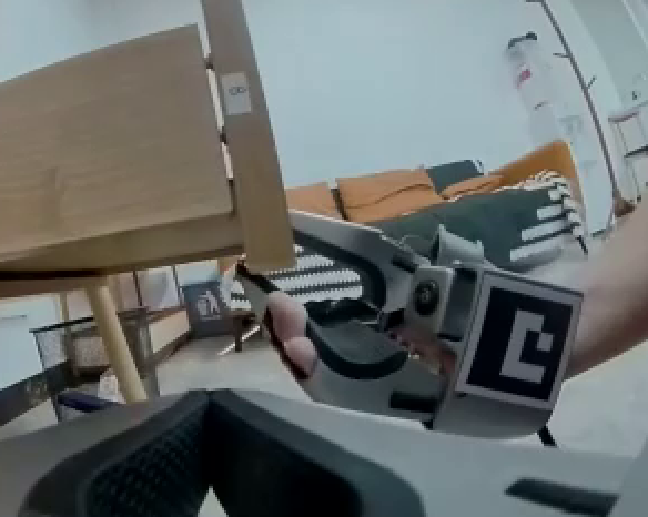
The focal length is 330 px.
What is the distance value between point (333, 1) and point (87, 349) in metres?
2.649

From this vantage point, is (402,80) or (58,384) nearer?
(58,384)

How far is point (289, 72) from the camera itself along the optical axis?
2.011 meters

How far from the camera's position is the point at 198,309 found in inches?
65.68

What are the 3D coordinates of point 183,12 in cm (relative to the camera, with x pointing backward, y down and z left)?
(-186.7, -176.4, 87.9)

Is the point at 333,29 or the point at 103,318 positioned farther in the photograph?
the point at 333,29

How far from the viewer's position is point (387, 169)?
2107 mm

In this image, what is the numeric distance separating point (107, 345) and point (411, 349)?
0.451 metres

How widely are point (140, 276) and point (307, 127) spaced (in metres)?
1.345

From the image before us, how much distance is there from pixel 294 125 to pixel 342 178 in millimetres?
467

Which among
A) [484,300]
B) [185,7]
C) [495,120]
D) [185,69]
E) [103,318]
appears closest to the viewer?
[185,69]

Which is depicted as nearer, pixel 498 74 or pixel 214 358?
pixel 214 358

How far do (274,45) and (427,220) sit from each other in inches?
61.49

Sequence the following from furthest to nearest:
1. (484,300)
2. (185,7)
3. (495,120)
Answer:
(495,120)
(185,7)
(484,300)

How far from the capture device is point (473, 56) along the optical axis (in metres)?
2.294

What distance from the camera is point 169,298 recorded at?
67.30 inches

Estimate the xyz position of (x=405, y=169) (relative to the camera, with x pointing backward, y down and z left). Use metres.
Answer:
(-1.975, -0.499, -0.478)

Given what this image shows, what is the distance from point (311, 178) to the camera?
2.009 meters

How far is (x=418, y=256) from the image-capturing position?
22.6 cm

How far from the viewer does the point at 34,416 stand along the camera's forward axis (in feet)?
2.223

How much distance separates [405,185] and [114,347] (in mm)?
1731

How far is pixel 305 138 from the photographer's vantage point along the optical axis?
2011mm

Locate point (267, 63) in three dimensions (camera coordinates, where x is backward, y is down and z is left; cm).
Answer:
(-198.2, -127.6, 30.4)
